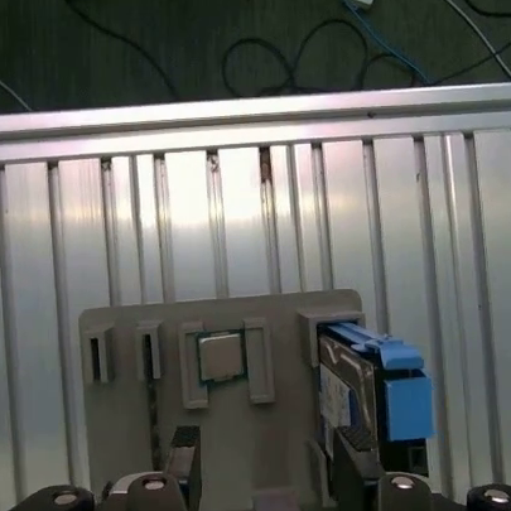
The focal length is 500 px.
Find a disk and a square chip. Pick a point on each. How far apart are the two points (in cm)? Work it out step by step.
Disk: at (371, 387), depth ≈ 22.5 cm
Square chip: at (217, 355), depth ≈ 35.6 cm
Difference in the image plane ≈ 7.5 cm
Depth difference = 35.6 - 22.5 = 13.1 cm
Straight-line distance = √(difference in the image plane² + depth difference²) = √(7.5² + 13.1²) = 15.1 cm
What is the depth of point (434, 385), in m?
0.38
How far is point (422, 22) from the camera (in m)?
1.25
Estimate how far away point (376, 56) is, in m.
1.24
